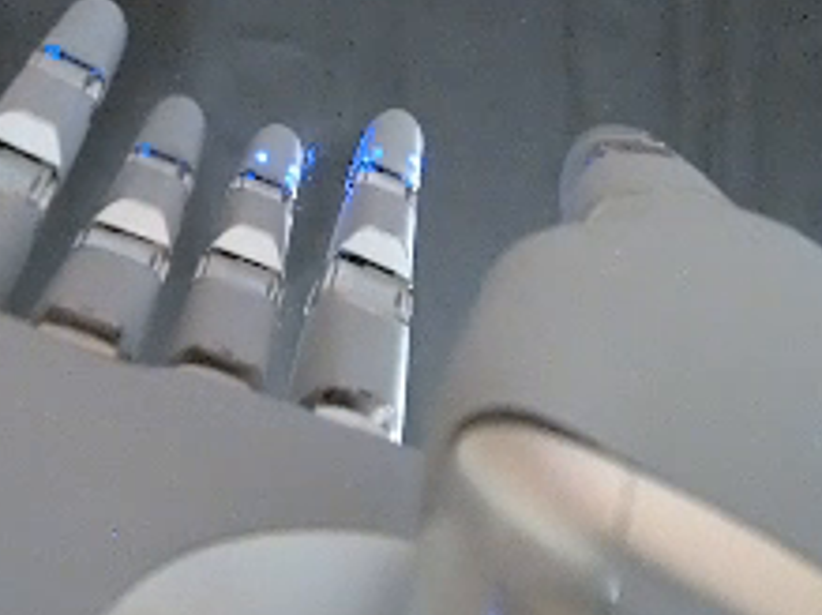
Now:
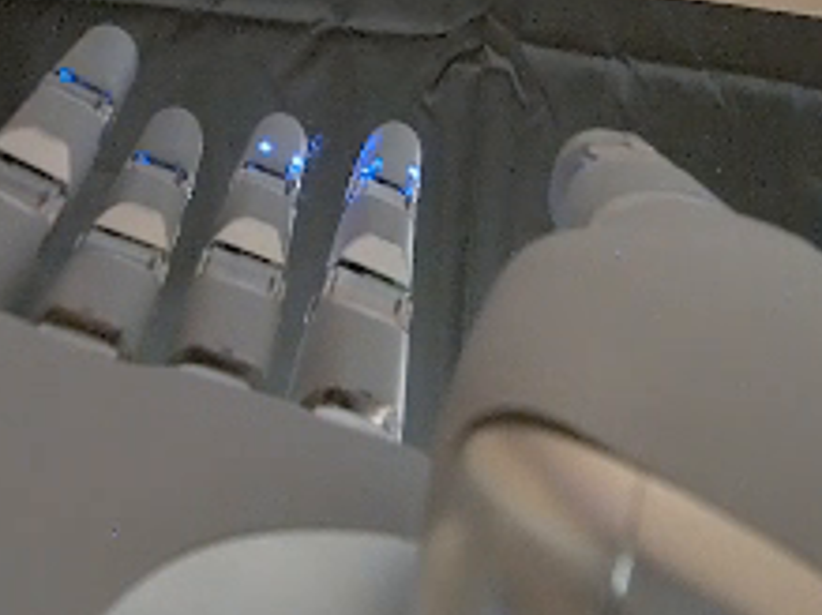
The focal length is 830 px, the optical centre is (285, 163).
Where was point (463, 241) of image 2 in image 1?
[706, 113]
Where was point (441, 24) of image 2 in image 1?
out of view
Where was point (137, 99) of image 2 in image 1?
out of view
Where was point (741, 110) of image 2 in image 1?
out of view
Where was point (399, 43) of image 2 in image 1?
out of view
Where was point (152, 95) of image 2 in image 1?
out of view
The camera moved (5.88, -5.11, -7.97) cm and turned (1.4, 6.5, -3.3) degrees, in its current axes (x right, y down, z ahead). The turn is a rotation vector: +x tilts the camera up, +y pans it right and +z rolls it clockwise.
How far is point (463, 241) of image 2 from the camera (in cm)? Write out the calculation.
Match in image 1: (706, 113)
Lens distortion: small
Without the rotation = (706, 113) rotated by (-1.4, -6.5, 3.3) degrees = (595, 156)
Parallax in x = 595 - 463 = 132 px
Pixels from centre = 595 - 285 = 310 px
Depth = (focal length · move right - pixels from centre · move ahead) / parallax = (830 · 5.88 - 310 · (-7.97)) / 132 = (4880.4 - (-2470.7)) / 132 = 7351.1 / 132 = 55.7 cm
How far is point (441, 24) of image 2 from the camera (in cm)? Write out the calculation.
Match in image 1: out of view, so can't triangulate
Estimated depth ≈ 55.1 cm
